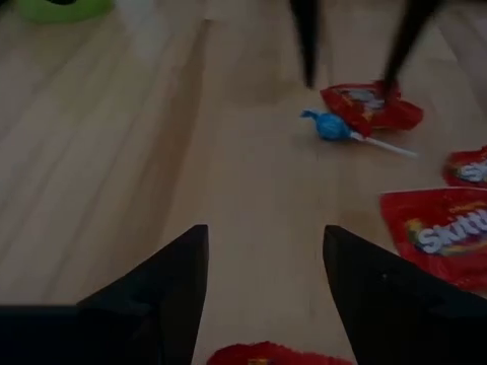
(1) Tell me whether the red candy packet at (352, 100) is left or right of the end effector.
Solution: Pretty sure it's right.
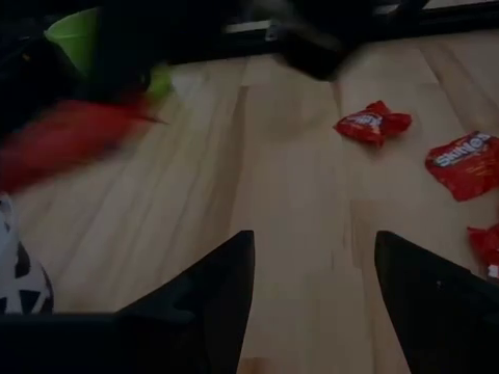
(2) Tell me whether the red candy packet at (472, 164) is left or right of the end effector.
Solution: Pretty sure it's right.
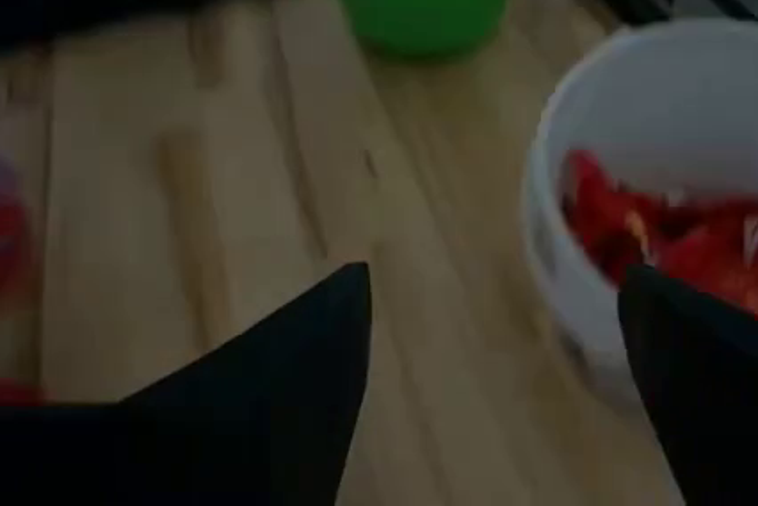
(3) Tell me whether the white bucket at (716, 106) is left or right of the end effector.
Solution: Pretty sure it's right.
